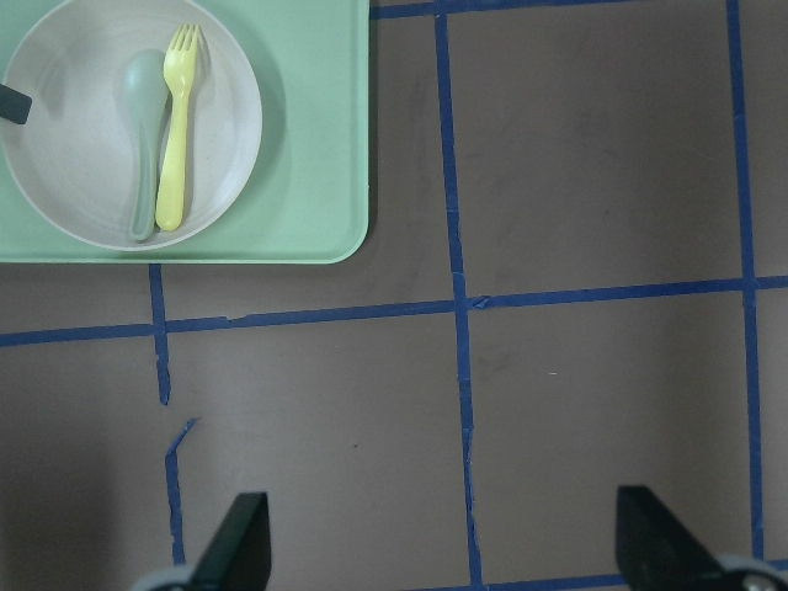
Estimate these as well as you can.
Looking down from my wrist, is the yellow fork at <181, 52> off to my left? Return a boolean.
true
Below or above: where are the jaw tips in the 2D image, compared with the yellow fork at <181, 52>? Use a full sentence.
The jaw tips appear below the yellow fork at <181, 52> in the 2D image.
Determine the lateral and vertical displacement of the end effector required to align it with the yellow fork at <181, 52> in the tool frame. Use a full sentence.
Aligning the claw with the yellow fork at <181, 52> in the end effector's frame takes 17.9 cm left and 21.6 cm up.
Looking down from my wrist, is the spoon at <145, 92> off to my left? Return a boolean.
true
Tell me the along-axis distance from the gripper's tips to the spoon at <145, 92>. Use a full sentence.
Looking down the gripper's axis, the fingertips are behind the spoon at <145, 92> by 30.7 cm.
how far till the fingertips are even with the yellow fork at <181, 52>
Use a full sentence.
Along the gripper's pointing direction, the yellow fork at <181, 52> lies ahead of the fingertips by 29.8 cm.
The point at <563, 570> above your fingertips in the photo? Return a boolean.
False.
